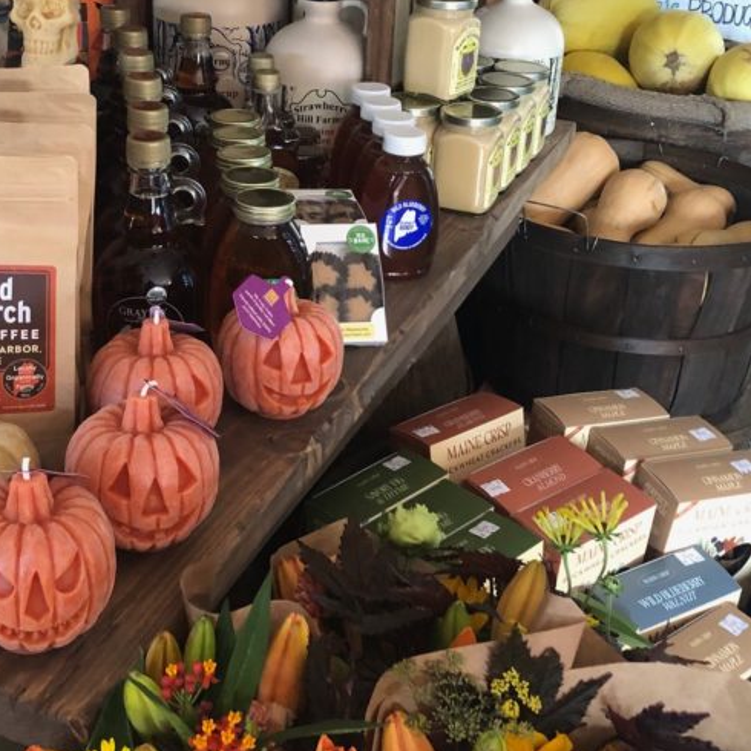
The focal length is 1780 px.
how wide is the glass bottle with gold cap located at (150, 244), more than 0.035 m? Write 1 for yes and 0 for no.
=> 1
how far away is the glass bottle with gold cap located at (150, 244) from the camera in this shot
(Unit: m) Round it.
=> 1.45
